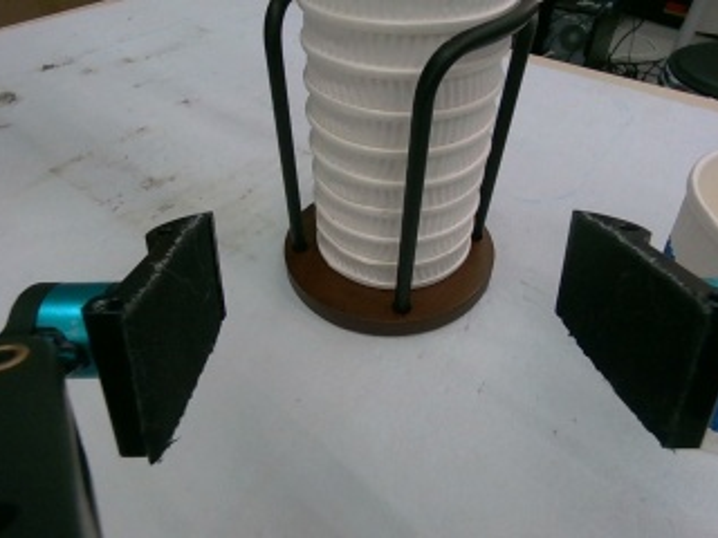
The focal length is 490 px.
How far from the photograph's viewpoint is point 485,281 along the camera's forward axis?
9.17 inches

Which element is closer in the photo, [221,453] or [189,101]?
[221,453]

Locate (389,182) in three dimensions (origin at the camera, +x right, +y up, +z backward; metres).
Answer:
(0.011, 0.033, -0.185)

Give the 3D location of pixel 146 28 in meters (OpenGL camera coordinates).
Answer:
(-0.231, 0.263, -0.525)

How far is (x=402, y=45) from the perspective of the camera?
15.1cm

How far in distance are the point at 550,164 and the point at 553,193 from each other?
0.03 m

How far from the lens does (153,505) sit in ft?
0.55

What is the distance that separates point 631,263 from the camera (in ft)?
0.29

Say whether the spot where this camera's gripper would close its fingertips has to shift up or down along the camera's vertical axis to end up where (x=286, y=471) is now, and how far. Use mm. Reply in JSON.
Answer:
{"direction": "down", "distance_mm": 68}

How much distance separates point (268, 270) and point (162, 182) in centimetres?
11.3

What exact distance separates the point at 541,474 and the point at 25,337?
17.0 cm

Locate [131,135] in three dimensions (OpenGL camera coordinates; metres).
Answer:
(-0.168, 0.099, -0.356)

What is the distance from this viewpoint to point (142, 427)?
7.5 cm

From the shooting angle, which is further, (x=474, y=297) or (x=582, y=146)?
(x=582, y=146)

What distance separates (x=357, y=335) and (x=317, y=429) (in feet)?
0.16

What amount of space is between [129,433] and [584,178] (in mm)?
309

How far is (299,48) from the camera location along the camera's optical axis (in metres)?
0.48

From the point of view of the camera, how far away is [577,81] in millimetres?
416

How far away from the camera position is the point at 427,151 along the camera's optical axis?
0.527 feet

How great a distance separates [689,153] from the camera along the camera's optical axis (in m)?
0.33

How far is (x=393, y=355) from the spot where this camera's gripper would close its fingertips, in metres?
0.11

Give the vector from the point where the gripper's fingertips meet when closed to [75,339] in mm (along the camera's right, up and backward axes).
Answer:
(-52, -5, 36)

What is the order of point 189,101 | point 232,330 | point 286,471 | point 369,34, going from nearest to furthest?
point 369,34 < point 286,471 < point 232,330 < point 189,101

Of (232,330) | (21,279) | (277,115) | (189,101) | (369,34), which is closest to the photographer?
(369,34)

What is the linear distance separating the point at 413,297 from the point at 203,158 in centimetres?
19.2

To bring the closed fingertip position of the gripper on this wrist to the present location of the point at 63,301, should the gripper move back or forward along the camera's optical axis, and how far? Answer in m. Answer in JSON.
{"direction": "back", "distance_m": 0.032}

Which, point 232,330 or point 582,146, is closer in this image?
point 232,330
